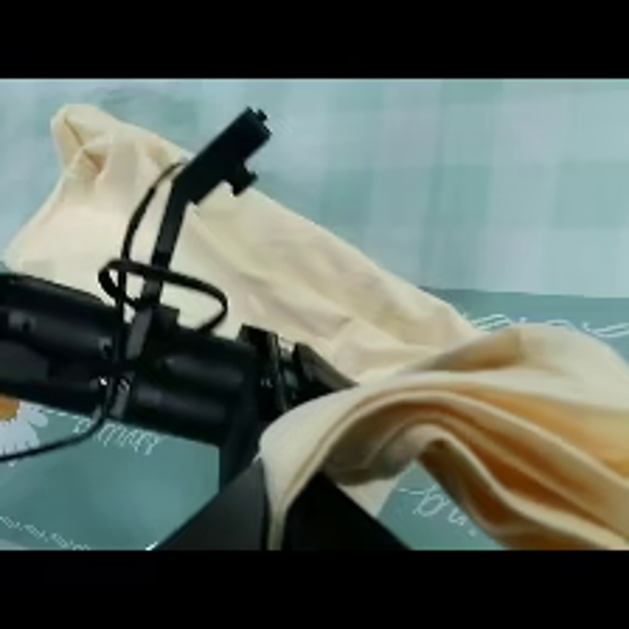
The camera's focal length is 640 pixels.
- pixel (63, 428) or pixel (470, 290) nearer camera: Pixel (470, 290)
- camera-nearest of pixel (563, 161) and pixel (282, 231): Pixel (563, 161)
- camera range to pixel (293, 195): 18.7 inches
